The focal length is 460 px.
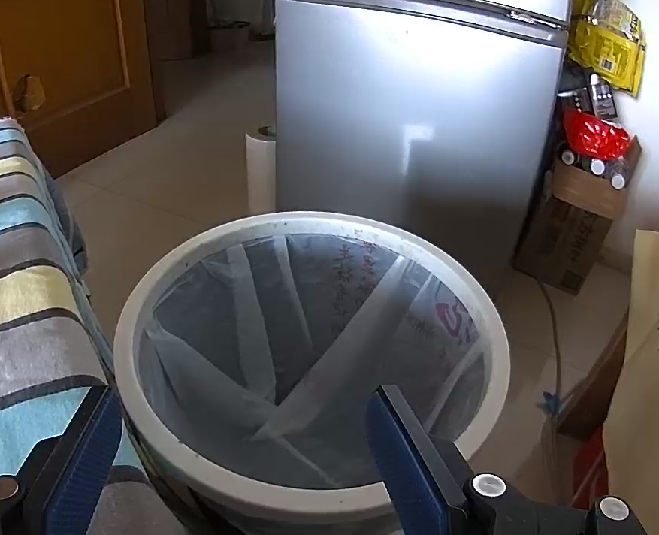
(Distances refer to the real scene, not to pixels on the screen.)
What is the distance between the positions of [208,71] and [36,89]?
146.1 centimetres

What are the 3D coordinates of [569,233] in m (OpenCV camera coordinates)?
(0.573, -0.081, 0.987)

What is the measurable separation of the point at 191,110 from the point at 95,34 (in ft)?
2.126

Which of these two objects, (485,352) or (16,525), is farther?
(485,352)

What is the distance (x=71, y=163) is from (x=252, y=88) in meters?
1.107

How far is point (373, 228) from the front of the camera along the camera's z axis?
0.358 metres

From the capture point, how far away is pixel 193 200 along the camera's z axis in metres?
1.265

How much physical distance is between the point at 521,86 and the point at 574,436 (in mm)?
599

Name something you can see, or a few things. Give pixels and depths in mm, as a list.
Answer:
- lined bin (311, 346): 423 mm

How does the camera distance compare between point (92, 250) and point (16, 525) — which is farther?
point (92, 250)

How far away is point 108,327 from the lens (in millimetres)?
858

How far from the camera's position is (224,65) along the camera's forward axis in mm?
2579

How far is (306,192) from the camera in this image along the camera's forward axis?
2.880 ft

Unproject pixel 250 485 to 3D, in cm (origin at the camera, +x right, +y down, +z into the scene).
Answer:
(-3.2, 9.7, 18.7)

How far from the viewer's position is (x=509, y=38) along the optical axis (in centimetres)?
55.8

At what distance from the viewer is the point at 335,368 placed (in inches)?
16.22

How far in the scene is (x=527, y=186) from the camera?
672 millimetres

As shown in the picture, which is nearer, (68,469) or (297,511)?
(68,469)
